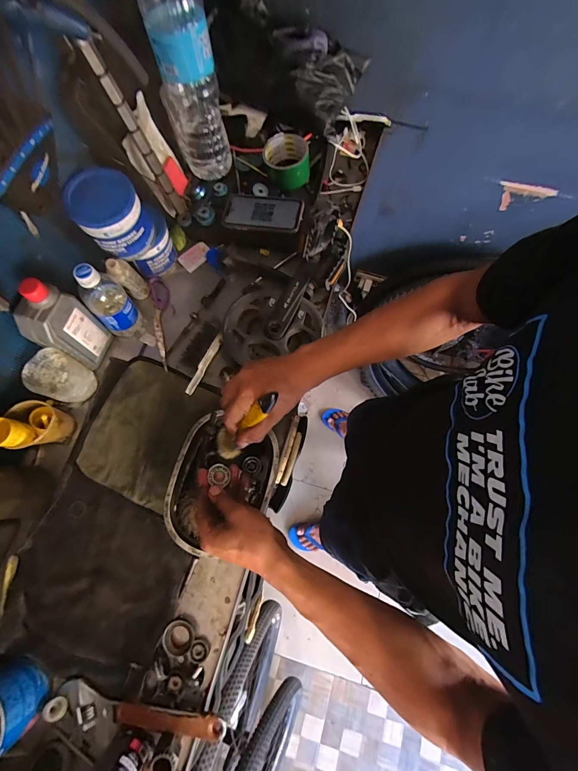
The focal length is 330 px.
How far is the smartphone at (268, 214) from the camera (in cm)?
64.2
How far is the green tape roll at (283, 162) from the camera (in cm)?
64.8
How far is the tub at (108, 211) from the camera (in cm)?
53.4
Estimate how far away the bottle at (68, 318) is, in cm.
53.1
